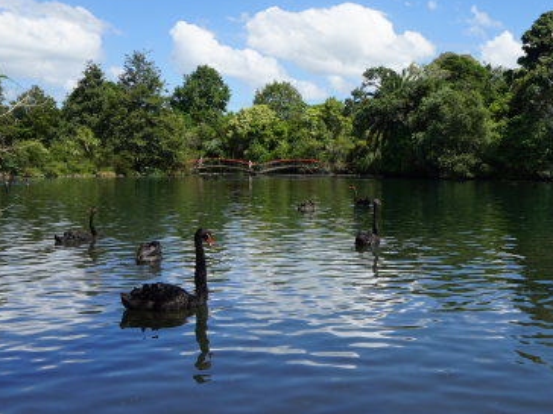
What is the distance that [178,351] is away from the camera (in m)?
8.75

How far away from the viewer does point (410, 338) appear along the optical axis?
865cm

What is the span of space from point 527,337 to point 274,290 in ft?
17.7

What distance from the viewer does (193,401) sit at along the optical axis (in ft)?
22.4

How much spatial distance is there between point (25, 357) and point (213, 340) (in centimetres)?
242

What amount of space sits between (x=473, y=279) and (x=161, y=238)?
11504mm

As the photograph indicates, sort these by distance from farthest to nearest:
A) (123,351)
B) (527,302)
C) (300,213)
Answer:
(300,213), (527,302), (123,351)

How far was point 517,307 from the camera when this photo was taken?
10.2m

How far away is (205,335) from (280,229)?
1377 centimetres

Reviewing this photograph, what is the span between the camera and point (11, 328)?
1023cm

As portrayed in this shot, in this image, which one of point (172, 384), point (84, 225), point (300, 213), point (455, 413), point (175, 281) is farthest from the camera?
point (300, 213)

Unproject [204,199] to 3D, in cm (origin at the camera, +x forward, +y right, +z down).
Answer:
(4142, -460, -53)

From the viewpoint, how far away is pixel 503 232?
20.3 metres

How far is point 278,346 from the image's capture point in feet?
28.2

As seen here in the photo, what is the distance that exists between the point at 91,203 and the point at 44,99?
93.5 feet

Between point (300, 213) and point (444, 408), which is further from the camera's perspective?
point (300, 213)

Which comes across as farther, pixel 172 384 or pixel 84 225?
pixel 84 225

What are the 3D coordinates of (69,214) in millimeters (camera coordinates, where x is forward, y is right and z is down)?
(29736, -9316, 312)

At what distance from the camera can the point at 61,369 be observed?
26.7ft

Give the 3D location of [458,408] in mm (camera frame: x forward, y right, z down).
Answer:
(6155, 1880, 2093)

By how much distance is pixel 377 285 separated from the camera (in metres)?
12.5

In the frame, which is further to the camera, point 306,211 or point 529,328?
point 306,211

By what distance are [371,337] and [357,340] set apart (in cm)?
26
